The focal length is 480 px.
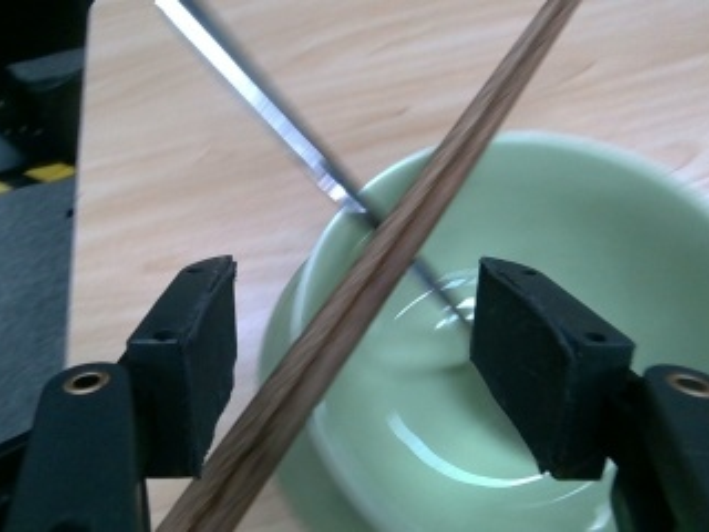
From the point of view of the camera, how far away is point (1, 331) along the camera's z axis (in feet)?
2.902

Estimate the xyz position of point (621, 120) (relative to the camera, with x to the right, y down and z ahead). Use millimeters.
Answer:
(126, -69, 240)

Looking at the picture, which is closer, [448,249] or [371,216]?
[371,216]

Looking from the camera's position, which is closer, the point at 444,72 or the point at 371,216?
the point at 371,216

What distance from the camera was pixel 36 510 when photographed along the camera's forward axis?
45 millimetres

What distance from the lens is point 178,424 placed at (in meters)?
0.071

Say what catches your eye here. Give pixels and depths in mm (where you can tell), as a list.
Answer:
- spoon (282, 123): 132 mm
- single chopstick (393, 251)

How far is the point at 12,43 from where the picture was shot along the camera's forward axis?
104.3cm

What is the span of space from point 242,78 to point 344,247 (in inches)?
2.18

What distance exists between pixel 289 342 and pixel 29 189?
3.754 feet

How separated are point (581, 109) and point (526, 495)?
0.182 meters

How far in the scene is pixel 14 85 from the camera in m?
1.019

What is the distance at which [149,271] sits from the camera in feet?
0.709

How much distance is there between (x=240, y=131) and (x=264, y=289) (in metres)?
0.095

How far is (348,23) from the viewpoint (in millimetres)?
284

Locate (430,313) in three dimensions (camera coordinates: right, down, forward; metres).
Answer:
(0.029, 0.018, 0.188)

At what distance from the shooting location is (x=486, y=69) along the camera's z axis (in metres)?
0.262

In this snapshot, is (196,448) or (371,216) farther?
(371,216)
